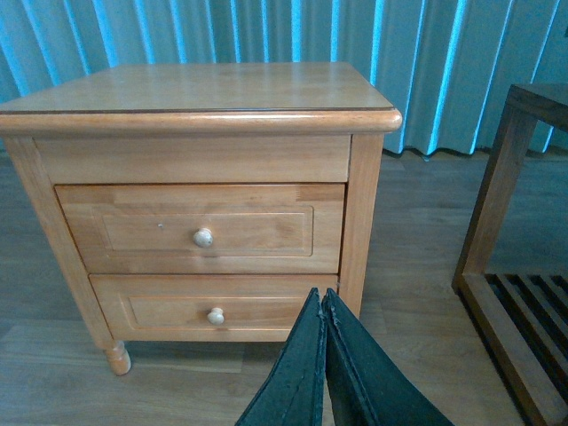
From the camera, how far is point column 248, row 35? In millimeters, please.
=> 1256 millimeters, roughly.
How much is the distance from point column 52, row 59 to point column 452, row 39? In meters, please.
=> I'd say 1.481 meters.
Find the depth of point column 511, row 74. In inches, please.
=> Around 49.3 inches.
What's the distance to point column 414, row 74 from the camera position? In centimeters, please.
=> Maybe 131.3 centimeters.
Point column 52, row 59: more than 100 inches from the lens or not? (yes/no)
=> no
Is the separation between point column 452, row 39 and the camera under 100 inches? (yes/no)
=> yes
